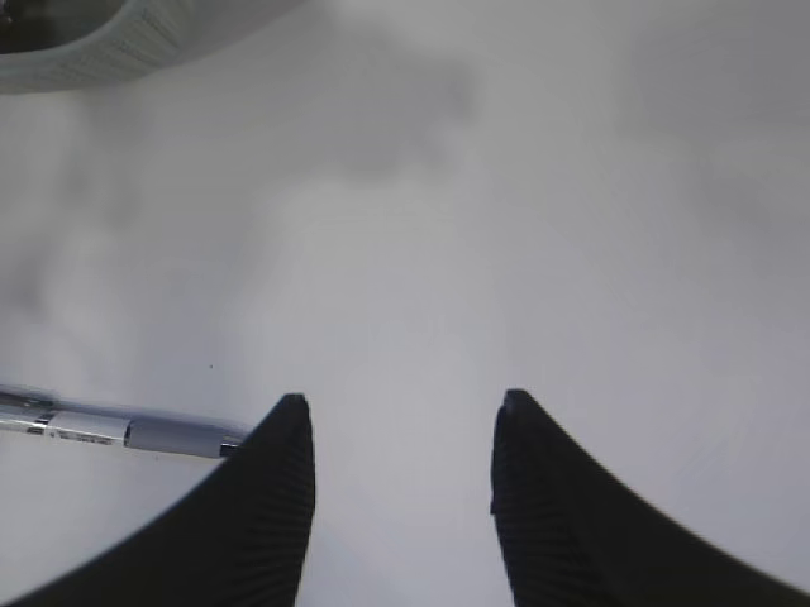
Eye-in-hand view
Gripper fingertips — closer to the pen holder at 117,37 or the grey pen? Reply in plain English. -> Of the pen holder at 117,37 and the grey pen, the one with less distance to the fingertips is the pen holder.
